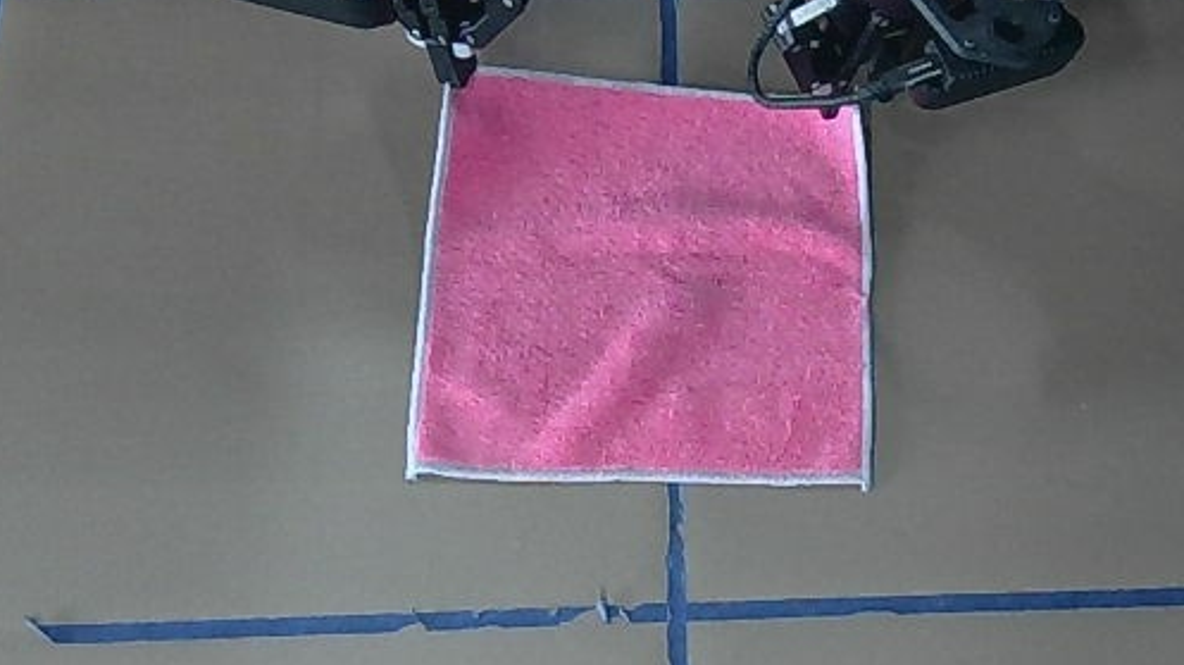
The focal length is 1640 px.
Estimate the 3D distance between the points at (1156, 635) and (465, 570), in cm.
35.6
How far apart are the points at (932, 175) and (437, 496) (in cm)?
33.6
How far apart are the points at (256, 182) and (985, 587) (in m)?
0.465
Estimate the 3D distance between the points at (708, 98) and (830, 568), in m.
0.290
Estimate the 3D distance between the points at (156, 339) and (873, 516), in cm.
39.6
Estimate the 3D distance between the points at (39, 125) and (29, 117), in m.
0.007
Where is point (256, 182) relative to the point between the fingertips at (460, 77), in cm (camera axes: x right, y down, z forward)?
-12.0, 5.5, 2.2
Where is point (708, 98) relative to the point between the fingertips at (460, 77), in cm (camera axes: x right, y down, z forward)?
13.4, 0.3, 4.6
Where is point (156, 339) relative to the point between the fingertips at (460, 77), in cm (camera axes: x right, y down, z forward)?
-15.9, 14.5, -2.3
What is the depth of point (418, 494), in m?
0.853
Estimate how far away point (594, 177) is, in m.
0.928
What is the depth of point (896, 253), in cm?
92.8
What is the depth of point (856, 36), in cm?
85.0
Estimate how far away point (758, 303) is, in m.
0.906
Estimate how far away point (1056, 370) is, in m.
0.903
